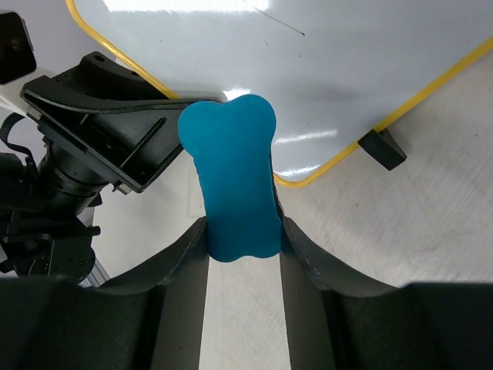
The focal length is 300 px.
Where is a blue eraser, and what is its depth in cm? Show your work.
Position in the image: (226, 136)
Edges: (223, 104), (246, 255)
Size in the image = sqrt((246 - 223)^2 + (255 - 104)^2) = 153 px
Real size ≈ 6.9 cm
Depth = focal length * real size / size in the image = 300 * 6.9 / 153 = 13.5 cm
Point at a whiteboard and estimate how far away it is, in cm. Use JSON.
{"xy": [341, 67], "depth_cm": 18.6}
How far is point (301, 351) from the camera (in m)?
0.088
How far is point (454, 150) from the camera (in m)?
0.198
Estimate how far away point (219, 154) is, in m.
0.129
